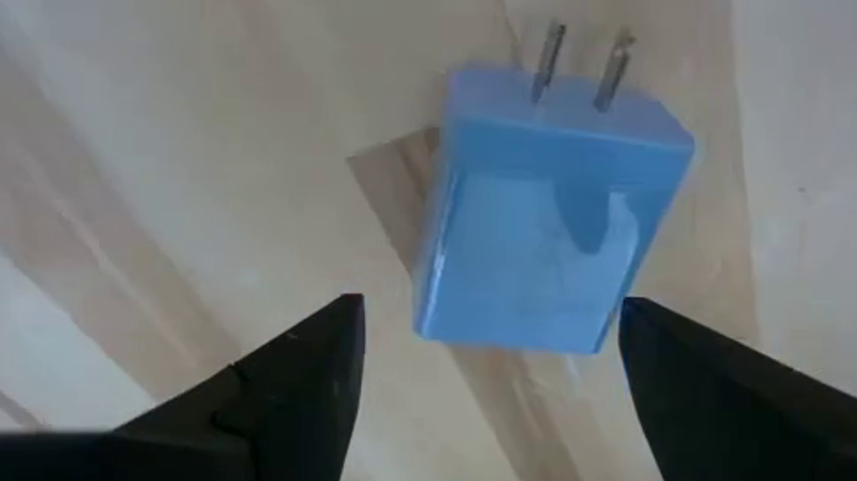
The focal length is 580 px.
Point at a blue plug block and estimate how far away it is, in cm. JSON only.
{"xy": [558, 174], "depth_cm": 10.5}
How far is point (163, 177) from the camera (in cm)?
13.2
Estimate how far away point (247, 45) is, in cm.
11.6
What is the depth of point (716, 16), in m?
0.117
